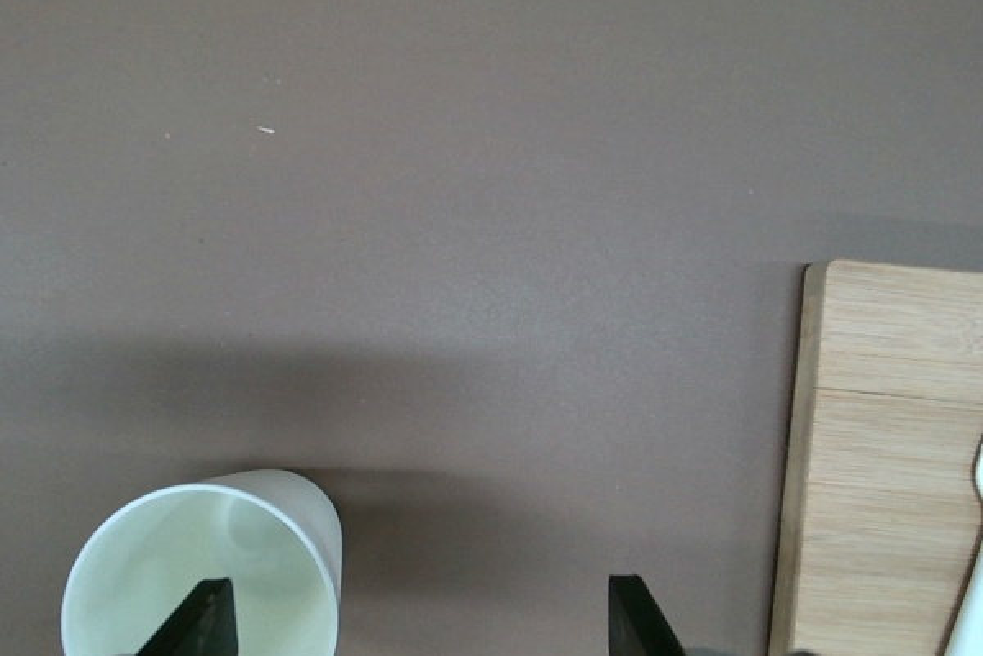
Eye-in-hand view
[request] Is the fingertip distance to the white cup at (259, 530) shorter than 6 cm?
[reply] Nope.
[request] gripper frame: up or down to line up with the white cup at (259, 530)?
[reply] Down.
